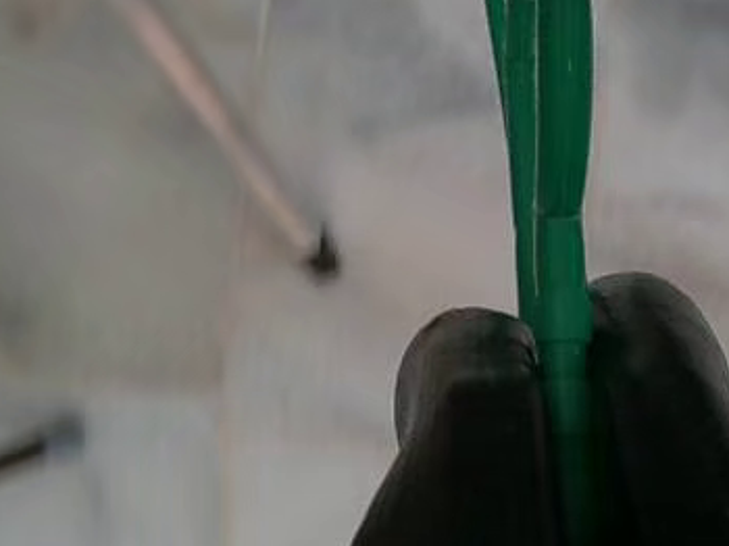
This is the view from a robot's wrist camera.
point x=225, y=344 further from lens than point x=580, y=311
Yes.
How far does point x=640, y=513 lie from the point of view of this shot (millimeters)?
59 millimetres.
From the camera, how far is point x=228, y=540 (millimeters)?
Somewhere near 672 millimetres.
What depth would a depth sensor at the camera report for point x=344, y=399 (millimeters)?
It's roughly 652 millimetres from the lens.
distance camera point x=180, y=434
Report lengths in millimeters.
Close to 677 millimetres.
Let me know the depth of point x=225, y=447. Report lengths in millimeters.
671 millimetres.
